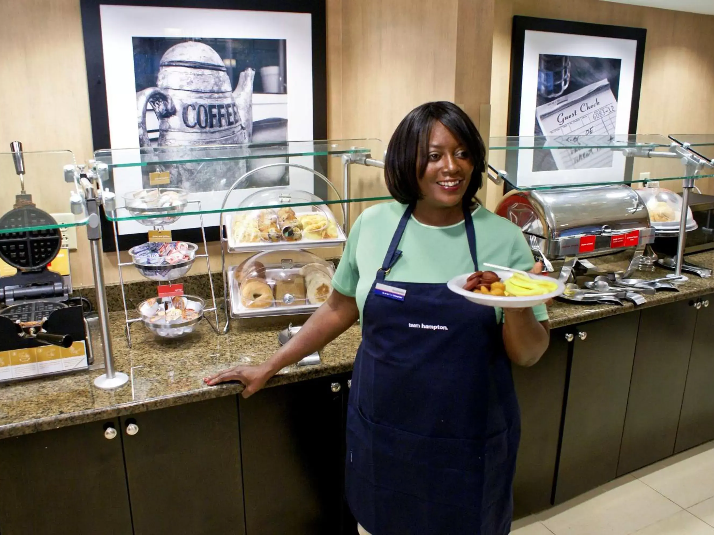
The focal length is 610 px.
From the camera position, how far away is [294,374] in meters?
1.78

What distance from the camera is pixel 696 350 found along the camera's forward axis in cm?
265

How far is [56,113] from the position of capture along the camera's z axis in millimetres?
2064

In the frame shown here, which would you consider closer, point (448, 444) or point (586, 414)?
point (448, 444)

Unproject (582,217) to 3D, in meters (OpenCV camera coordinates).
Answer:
(0.88, -0.19, 2.36)

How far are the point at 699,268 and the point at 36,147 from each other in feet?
9.01

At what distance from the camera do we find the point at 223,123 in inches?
90.7

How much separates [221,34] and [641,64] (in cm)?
274

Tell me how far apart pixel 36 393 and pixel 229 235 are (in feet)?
2.39

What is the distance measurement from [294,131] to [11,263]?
1137mm

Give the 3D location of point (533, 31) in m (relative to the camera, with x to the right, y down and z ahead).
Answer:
(0.97, -1.30, 3.32)

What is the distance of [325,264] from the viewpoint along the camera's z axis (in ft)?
7.40

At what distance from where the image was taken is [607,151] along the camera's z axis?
259cm

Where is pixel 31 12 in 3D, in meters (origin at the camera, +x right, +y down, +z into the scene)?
(-1.04, -0.81, 1.96)

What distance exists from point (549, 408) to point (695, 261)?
1269 mm

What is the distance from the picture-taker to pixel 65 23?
2016mm

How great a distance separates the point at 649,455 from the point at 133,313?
2.28 meters

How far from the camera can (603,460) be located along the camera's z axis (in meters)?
2.54

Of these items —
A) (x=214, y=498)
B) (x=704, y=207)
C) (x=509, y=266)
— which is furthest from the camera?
(x=704, y=207)

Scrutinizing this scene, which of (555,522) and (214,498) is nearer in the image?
(214,498)

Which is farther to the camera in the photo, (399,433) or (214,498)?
(214,498)

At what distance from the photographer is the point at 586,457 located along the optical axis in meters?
2.48

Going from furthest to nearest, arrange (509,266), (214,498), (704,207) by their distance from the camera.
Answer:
1. (704,207)
2. (214,498)
3. (509,266)
